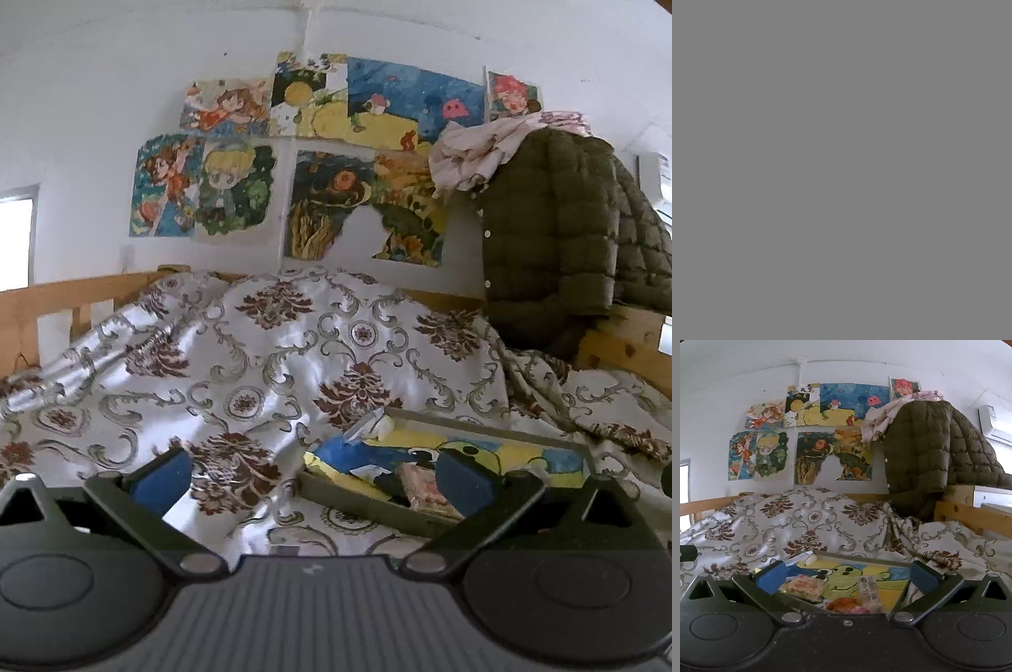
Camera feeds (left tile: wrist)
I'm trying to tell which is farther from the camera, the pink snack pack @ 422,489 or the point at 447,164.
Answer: the point at 447,164
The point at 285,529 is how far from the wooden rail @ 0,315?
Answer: 50 cm
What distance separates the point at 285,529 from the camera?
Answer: 34 cm
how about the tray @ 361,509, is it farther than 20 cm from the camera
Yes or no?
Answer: yes
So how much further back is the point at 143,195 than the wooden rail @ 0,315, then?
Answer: 76 cm
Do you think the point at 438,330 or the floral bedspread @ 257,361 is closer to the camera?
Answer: the floral bedspread @ 257,361
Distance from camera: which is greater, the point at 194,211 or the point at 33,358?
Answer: the point at 194,211
